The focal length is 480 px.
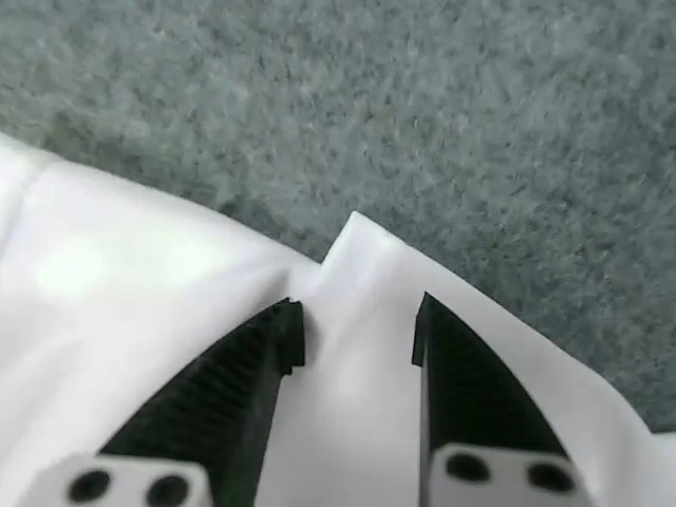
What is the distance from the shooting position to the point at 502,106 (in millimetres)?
123

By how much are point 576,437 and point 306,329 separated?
0.079 m

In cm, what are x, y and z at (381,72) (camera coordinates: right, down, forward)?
(1.3, -4.5, 12.3)

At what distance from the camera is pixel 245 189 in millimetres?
135

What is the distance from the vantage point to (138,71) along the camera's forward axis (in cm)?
12.8

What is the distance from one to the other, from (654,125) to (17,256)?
16.6cm

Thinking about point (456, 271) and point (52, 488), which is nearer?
point (52, 488)

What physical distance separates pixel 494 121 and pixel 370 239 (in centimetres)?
4.4

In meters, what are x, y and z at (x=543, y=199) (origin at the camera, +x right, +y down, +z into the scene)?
(0.057, -0.013, 0.129)

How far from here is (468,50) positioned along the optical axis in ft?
0.395

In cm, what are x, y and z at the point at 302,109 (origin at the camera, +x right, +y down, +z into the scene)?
(-0.8, -3.7, 12.7)

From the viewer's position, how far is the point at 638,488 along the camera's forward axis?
133 millimetres

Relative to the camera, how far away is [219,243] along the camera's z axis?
4.88 inches

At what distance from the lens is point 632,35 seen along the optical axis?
117 mm

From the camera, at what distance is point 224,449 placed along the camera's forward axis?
0.082 meters

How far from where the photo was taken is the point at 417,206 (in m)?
0.132

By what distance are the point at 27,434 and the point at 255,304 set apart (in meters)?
0.071

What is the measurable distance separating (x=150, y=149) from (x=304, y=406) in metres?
0.083

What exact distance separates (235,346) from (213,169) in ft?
0.169

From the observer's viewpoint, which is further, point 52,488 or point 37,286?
point 37,286
